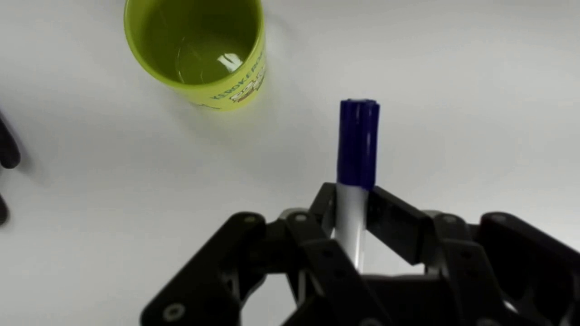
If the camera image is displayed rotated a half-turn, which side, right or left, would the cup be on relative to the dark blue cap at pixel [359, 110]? Right.
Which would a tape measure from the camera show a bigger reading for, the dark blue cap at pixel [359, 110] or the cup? The cup.
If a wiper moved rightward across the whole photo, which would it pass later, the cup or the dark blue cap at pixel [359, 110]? The dark blue cap.
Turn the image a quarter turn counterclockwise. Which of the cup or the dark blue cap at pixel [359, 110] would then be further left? The cup.
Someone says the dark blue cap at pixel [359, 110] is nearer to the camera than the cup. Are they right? Yes.
